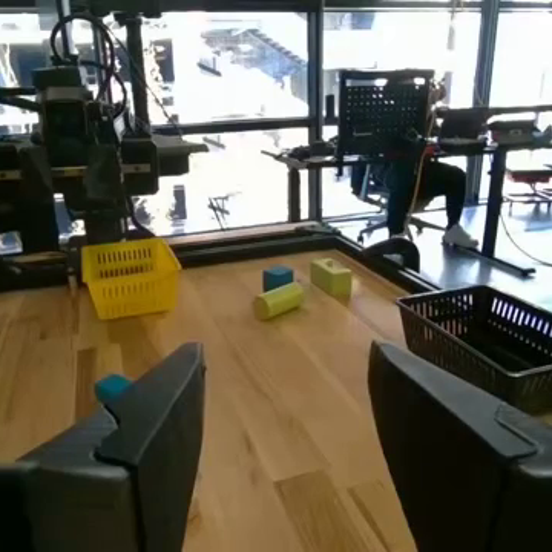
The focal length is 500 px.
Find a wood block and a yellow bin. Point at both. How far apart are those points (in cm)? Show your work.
Wood block: at (330, 275), depth ≈ 64.8 cm
Yellow bin: at (121, 298), depth ≈ 58.9 cm
Gap across the image ≈ 25.7 cm
Depth gap = 64.8 - 58.9 = 5.9 cm
Distance = sqrt(gap across the image^2 + depth gap^2) = sqrt(25.7^2 + 5.9^2) = 26.4 cm
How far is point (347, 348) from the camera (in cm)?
51.0
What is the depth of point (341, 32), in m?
3.567
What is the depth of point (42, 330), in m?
0.577
